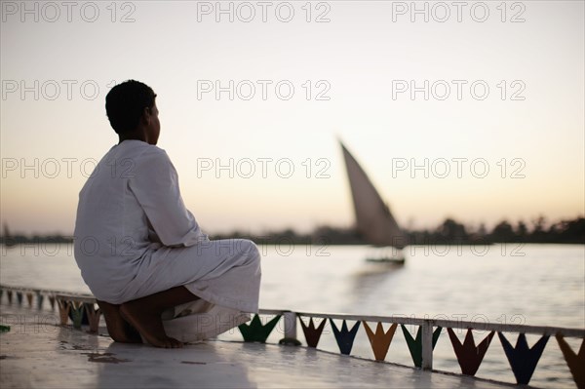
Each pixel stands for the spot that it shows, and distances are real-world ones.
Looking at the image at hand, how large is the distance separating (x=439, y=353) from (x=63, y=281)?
20490mm

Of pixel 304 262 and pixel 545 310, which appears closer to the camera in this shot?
pixel 545 310

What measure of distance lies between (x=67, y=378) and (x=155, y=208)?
0.77 metres

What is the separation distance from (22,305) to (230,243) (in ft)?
26.6

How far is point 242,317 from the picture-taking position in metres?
2.65

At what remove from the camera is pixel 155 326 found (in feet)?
8.34

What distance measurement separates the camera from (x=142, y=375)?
188 cm

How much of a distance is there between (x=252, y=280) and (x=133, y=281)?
413mm

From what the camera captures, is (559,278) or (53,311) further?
(559,278)

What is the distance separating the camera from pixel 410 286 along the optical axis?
25.9m

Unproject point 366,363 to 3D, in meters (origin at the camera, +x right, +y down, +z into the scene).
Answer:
(0.26, 0.59, 2.53)

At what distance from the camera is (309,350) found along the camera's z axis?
9.34 ft

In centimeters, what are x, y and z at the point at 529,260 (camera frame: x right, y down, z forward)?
(1667, 465, 5072)

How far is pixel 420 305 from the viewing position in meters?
18.1

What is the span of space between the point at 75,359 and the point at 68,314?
1.78 meters

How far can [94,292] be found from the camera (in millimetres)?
2592

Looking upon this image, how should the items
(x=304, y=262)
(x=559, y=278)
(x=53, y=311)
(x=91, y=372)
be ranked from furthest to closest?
(x=304, y=262) → (x=559, y=278) → (x=53, y=311) → (x=91, y=372)

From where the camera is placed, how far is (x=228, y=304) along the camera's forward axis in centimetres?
253

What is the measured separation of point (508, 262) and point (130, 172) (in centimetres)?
4705

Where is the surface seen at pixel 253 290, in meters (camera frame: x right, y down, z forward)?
(-0.14, 0.34, 2.57)

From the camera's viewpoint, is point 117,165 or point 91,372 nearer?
point 91,372

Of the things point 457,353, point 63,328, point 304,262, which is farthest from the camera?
point 304,262

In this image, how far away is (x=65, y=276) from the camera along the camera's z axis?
2958cm
